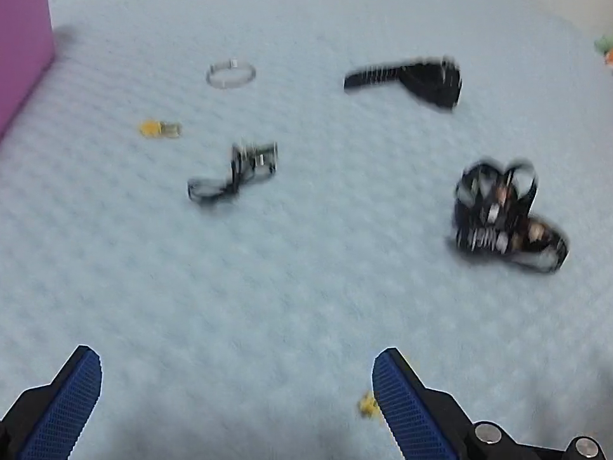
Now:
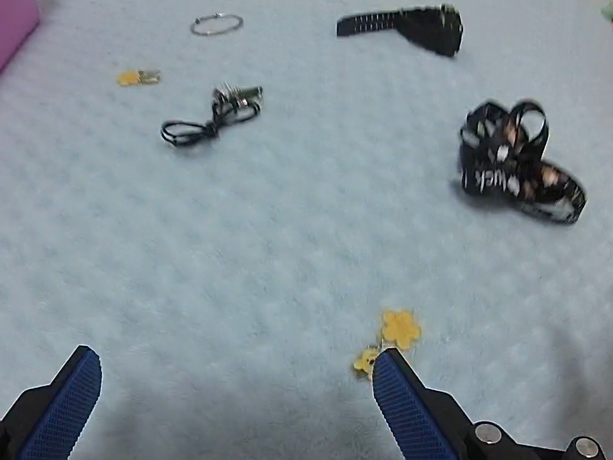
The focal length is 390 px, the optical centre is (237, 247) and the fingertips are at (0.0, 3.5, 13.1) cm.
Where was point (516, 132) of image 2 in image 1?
[507, 191]
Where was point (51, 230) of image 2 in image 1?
[85, 278]
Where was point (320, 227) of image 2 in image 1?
[331, 283]
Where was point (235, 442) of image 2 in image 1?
out of view
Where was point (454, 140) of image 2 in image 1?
[450, 197]
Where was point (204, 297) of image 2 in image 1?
[231, 346]
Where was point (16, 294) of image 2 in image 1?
[54, 338]
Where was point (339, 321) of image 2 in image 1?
[347, 367]
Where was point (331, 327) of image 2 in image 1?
[340, 371]
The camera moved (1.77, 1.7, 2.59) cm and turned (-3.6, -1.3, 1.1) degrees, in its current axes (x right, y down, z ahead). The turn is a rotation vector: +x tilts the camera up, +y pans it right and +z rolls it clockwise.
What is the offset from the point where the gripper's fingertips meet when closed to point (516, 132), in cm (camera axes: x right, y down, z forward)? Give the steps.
Match in image 1: (507, 191)
Lens distortion: too large to triangulate
Depth ≈ 19.9 cm
Right of the camera ≈ 18.3 cm
Down from the camera ≈ -7.5 cm
From the fingertips = (right, down, depth) − fingertips = (18.3, -7.5, 19.9) − (0.0, 3.5, 13.1) = (18.3, -11.0, 6.8) cm
Between the fingers? no
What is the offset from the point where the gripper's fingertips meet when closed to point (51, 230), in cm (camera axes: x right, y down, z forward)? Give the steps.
Match in image 1: (85, 278)
Lens distortion: too large to triangulate
Depth ≈ 20.5 cm
Right of the camera ≈ -10.6 cm
Down from the camera ≈ -1.0 cm
From the fingertips = (right, down, depth) − fingertips = (-10.6, -1.0, 20.5) − (0.0, 3.5, 13.1) = (-10.6, -4.5, 7.4) cm
Between the fingers? no
